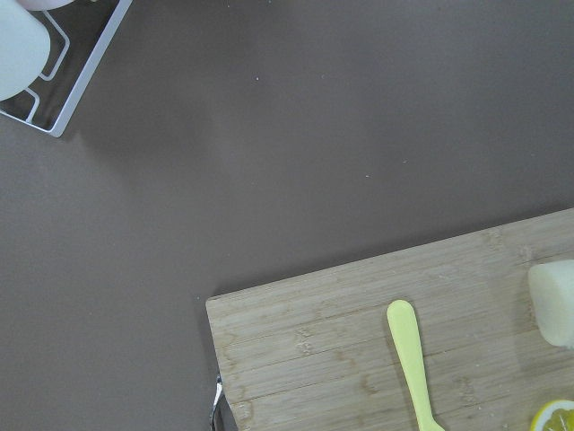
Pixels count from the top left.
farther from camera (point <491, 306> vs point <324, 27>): point <324, 27>
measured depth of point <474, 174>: 0.368 m
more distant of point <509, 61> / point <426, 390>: point <509, 61>
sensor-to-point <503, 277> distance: 0.341 m
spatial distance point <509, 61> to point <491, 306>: 0.223 m
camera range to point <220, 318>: 0.342 m
